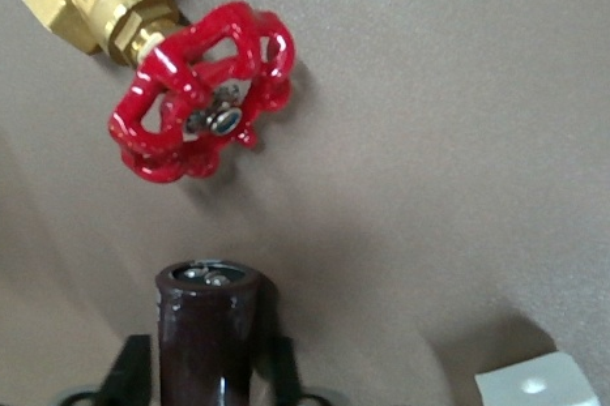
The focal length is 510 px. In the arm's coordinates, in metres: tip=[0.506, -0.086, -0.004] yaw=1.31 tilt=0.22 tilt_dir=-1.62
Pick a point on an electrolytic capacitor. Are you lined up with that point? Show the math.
Electrolytic capacitor: at (208, 381)
Spot straight below the gripper: (207, 382)
Offset right in the picture ≈ 0.008 m
Offset up in the picture ≈ 0.014 m
Picture right, in the arm's axes = (cos(yaw), sin(yaw)) = (cos(1.31), sin(1.31)) = (0.258, 0.966)
Picture up, in the arm's axes = (-sin(yaw), cos(yaw)) = (-0.966, 0.258)
Move = offset right × picture right + offset up × picture up = 0.008 × (0.258, 0.966) + 0.014 × (-0.966, 0.258) = (-0.011, 0.011) m
Goal = tip + move = (0.506, -0.086) + (-0.011, 0.011) = (0.495, -0.075) m
Distance to move = √((-0.011)² + 0.011²) = 0.016 m
Lined up (within 0.02 m)? 0.016 < 0.02, so yes
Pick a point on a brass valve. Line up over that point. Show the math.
Brass valve: at (196, 107)
Spot straight below the gripper: (207, 382)
Offset right in the picture ≈ 0.011 m, ignoring height (the point only appears left of the landing spot because of the viewpoint)
Offset up in the picture ≈ 0.087 m
Picture right, in the arm's axes = (cos(yaw), sin(yaw)) = (cos(1.31), sin(1.31)) = (0.258, 0.966)
Picture up, in the arm's axes = (-sin(yaw), cos(yaw)) = (-0.966, 0.258)
Move = offset right × picture right + offset up × picture up = 0.011 × (0.258, 0.966) + 0.087 × (-0.966, 0.258) = (-0.081, 0.033) m
Goal = tip + move = (0.506, -0.086) + (-0.081, 0.033) = (0.425, -0.053) m
Distance to move = √((-0.081)² + 0.033²) = 0.087 m
Lined up before the move (within 0.02 m)? 0.087 ≥ 0.02, so no
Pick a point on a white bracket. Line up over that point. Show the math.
White bracket: at (536, 401)
Spot straight below the gripper: (207, 382)
Offset right in the picture ≈ 0.091 m
Offset up in the picture ≈ 0.013 m, ignoring height (the point only appears below the landing spot because of the viewpoint)
Picture right, in the arm's axes = (cos(yaw), sin(yaw)) = (cos(1.31), sin(1.31)) = (0.258, 0.966)
Picture up, in the arm's axes = (-sin(yaw), cos(yaw)) = (-0.966, 0.258)
Move = offset right × picture right + offset up × picture up = 0.091 × (0.258, 0.966) + 0.013 × (-0.966, 0.258) = (0.011, 0.091) m
Goal = tip + move = (0.506, -0.086) + (0.011, 0.091) = (0.517, 0.005) m
Distance to move = √(0.011² + 0.091²) = 0.092 m
Lined up before the move (within 0.02 m)? 0.092 ≥ 0.02, so no
